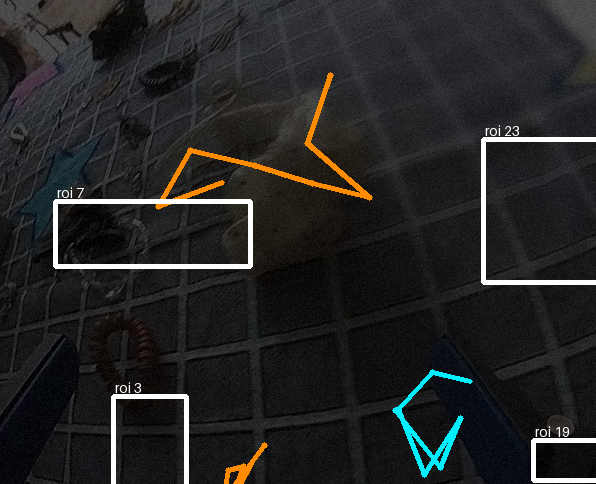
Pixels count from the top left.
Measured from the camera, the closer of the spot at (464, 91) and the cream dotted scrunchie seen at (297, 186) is the cream dotted scrunchie seen at (297, 186).
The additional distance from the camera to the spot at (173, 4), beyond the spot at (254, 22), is 3.8 inches.
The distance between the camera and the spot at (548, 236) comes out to 6.3 inches.
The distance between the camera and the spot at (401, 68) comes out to 9.6 inches.
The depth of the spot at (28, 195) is 14.7 inches.
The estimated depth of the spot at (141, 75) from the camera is 15.1 inches.
